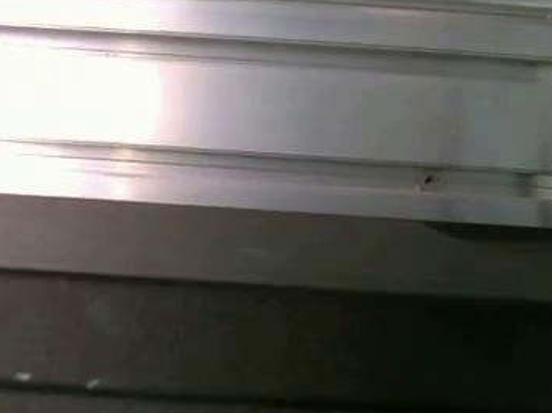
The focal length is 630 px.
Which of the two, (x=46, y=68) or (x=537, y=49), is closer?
(x=537, y=49)

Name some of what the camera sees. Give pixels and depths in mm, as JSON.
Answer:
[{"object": "slatted aluminium table", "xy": [331, 43], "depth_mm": 219}]

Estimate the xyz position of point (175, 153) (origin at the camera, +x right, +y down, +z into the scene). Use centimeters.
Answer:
(-3.6, -2.0, 23.4)

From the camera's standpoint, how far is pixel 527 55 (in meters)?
0.212

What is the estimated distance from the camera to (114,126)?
0.770 feet

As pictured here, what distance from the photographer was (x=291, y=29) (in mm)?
219

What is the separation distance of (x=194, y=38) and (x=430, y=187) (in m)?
0.100

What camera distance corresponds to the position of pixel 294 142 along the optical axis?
230 millimetres

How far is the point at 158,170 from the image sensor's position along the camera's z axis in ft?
0.775

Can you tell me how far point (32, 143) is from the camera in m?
0.239

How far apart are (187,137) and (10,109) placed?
6.4 centimetres

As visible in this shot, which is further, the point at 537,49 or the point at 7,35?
the point at 7,35

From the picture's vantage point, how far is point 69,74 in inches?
9.16

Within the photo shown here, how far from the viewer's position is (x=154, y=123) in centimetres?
23.4

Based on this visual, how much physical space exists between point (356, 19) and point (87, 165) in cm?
11.1

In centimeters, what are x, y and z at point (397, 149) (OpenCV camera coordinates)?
(4.4, -2.1, 22.4)

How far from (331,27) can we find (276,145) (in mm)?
47
